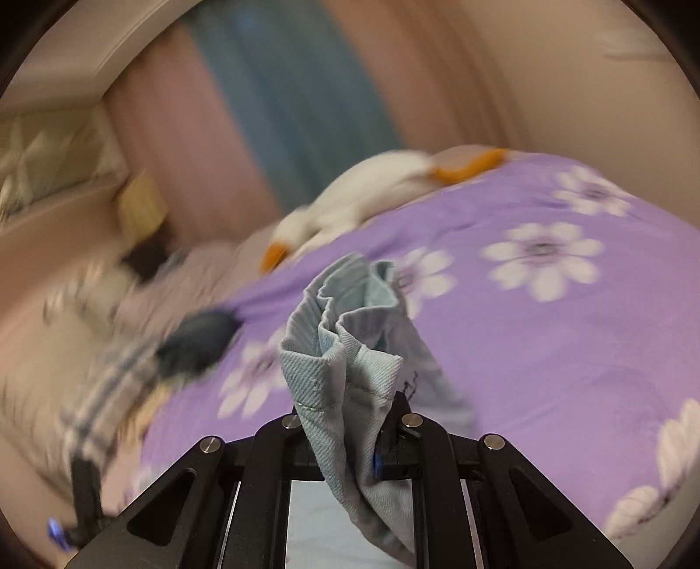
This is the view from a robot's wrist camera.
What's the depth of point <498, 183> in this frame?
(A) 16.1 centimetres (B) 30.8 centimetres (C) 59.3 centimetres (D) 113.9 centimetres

(C)

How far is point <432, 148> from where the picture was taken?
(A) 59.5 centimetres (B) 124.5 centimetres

(B)

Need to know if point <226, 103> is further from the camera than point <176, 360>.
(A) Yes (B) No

(A)

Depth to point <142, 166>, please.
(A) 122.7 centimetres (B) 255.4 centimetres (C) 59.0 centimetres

(A)

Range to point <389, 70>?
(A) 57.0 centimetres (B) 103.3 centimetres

(B)

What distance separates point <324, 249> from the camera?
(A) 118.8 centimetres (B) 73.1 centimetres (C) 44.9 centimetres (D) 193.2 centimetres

(B)

